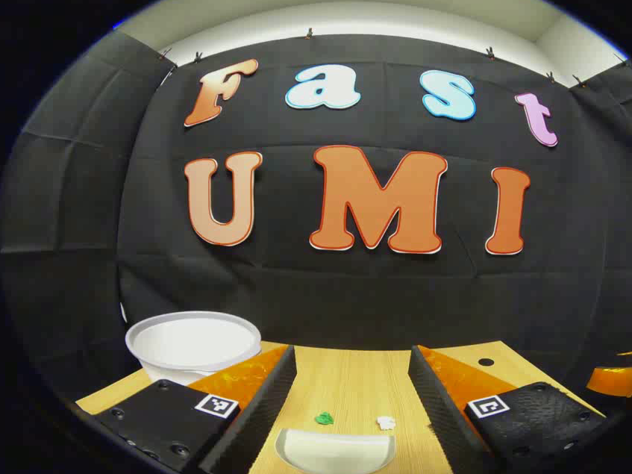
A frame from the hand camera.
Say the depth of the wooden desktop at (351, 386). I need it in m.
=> Somewhere near 0.476 metres.
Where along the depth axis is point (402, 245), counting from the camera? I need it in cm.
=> 59.1 centimetres.
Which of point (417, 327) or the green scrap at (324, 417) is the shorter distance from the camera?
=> Should be the green scrap at (324, 417).
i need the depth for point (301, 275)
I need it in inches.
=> The depth is 26.3 inches.
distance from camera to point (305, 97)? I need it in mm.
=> Depth: 621 millimetres.
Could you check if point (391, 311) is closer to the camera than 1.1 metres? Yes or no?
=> yes
